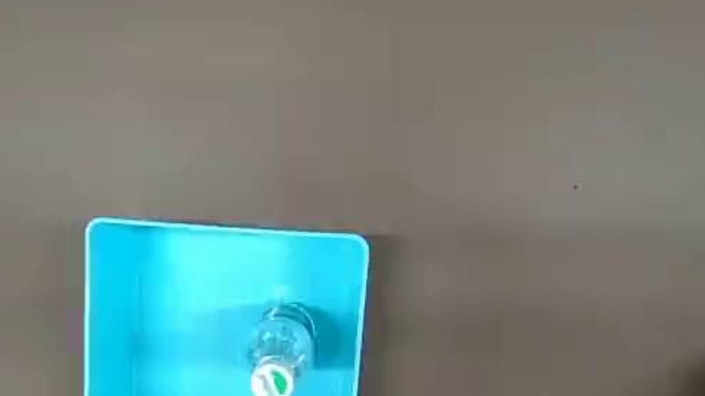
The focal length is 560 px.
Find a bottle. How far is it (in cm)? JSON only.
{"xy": [283, 334], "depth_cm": 53.1}
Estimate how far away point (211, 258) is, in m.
0.577
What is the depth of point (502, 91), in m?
0.549
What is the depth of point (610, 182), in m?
0.559
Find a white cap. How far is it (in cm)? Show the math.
Location: (273, 378)
Edge pixels: (251, 382), (293, 382)
Apparent size = 293 - 251 = 42 px
Physical size ≈ 3.2 cm
Depth = focal length × physical size / apparent size = 560 × 3.2 / 42 = 42.7 cm
